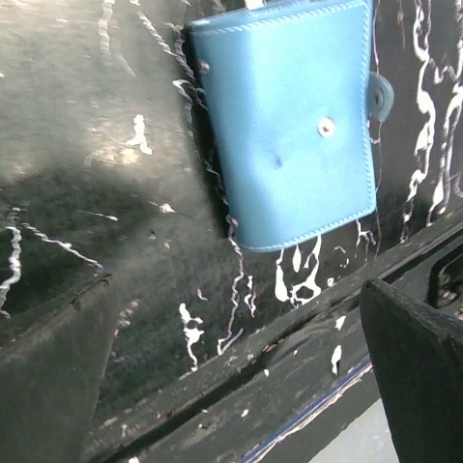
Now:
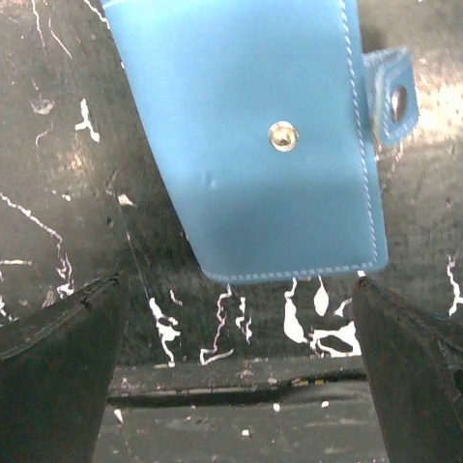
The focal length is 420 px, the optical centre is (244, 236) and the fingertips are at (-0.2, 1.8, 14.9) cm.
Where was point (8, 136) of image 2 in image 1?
[54, 160]
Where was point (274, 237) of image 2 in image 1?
[315, 200]
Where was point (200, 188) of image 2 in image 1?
[272, 172]
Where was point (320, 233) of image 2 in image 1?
[340, 190]
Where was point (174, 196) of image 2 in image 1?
[247, 184]
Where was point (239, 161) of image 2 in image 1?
[299, 148]
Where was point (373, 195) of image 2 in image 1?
[369, 161]
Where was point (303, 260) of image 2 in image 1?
[325, 218]
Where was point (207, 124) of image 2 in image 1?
[284, 121]
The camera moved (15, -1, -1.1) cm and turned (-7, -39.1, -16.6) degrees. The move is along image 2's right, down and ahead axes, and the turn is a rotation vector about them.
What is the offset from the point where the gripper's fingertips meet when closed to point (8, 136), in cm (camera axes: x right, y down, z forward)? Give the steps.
In image 1: (54, 160)
Lens distortion: small
Corrected for the turn = (54, 160) rotated by (7, 39.1, 16.6) degrees = (387, 100)
Shift in x = 387 − 8 = 379 px
Pixels from centre = 387 − 244 = 143 px
Depth = (focal length × move right − pixels from centre × move ahead) / shift = (420 × 15 − 143 × (-1.1)) / 379 = (6300 − (-157.3)) / 379 = 6457.3 / 379 = 17.0 cm
Right of the camera ≈ -9.7 cm
Down from the camera ≈ -4.1 cm
From the fingertips = (right, down, depth) − fingertips = (-9.7, -4.1, 17.0) − (-0.2, 1.8, 14.9) = (-9.5, -5.9, 2.1) cm
Between the fingers? no
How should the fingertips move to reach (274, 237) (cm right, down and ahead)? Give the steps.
In image 1: (315, 200)
Lens distortion: small
Corrected for the turn = (315, 200) rotated by (7, 39.1, 16.6) degrees = (748, 206)
Shift in x = 748 − 274 = 474 px
Pixels from centre = 748 − 244 = 504 px
Depth = (focal length × move right − pixels from centre × move ahead) / shift = (420 × 15 − 504 × (-1.1)) / 474 = (6300 − (-554.4)) / 474 = 6854.4 / 474 = 14.5 cm
Right of the camera = (x − centre x) × depth / focal length = (274 − 244) × 14.5 / 420 = 1.0 cm
Down from the camera = (y − centre y) × depth / focal length = (237 − 236) × 14.5 / 420 = 0.0 cm
From the fingertips = (right, down, depth) − fingertips = (1.0, 0.0, 14.5) − (-0.2, 1.8, 14.9) = (1.2, -1.8, -0.4) cm
Between the fingers? maybe
